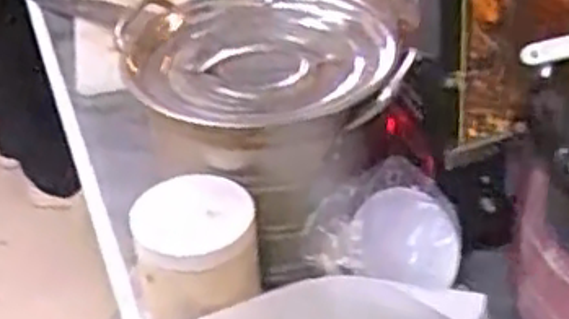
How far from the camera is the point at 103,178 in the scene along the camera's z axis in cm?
94.5

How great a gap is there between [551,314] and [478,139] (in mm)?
153

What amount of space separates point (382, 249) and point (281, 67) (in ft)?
0.567

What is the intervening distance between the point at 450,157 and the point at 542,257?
142 mm

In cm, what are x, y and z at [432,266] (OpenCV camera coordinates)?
(12.5, 9.0, 76.3)

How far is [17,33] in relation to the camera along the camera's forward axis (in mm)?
2084

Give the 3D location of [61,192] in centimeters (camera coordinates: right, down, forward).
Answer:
(-50.4, 7.5, 211.7)

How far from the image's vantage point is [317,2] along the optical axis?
2.620 ft

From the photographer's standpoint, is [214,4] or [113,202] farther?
[113,202]

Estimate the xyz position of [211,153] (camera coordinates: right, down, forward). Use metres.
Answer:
(-0.057, -0.004, 0.725)

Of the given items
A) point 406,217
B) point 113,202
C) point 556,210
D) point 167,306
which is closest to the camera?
point 556,210

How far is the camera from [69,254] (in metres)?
2.068

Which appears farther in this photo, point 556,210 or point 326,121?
point 326,121

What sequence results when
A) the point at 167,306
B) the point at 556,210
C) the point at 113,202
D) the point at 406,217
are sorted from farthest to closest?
the point at 113,202, the point at 406,217, the point at 167,306, the point at 556,210

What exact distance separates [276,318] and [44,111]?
156.3 centimetres

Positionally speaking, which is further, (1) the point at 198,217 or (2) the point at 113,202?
(2) the point at 113,202

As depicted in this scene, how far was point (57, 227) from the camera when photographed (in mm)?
2087

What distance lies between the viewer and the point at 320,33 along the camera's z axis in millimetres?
787

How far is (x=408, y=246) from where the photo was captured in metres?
0.760

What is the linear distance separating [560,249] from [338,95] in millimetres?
211

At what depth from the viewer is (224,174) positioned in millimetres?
724

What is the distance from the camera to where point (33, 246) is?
6.936ft

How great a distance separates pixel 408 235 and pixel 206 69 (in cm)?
21.6
